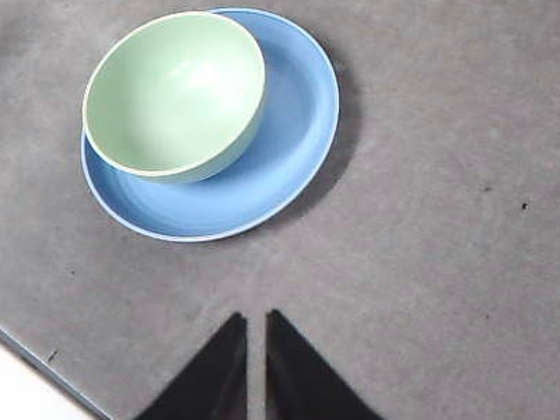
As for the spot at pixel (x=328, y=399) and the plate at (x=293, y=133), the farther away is the plate at (x=293, y=133).
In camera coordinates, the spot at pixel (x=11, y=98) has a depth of 54 centimeters.
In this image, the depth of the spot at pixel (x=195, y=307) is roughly 43 centimeters.
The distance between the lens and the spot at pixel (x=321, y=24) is 50 centimeters.
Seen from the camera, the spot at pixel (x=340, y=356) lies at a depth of 40 centimeters.
